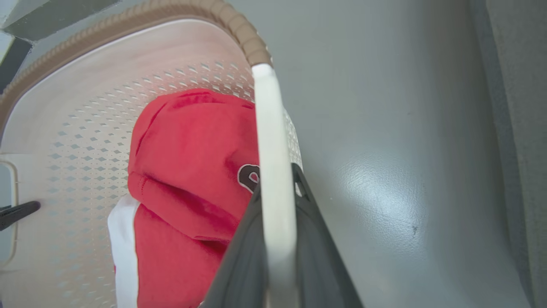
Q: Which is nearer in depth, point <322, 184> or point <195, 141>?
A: point <195, 141>
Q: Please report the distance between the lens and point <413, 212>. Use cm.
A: about 18.8 centimetres
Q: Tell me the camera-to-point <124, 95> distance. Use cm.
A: about 21.2 centimetres
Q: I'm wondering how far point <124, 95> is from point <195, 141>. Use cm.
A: about 10.3 centimetres
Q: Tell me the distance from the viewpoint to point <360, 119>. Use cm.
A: about 21.0 centimetres
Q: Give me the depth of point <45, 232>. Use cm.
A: about 21.3 centimetres
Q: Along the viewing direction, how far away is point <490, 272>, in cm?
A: about 16.5 centimetres
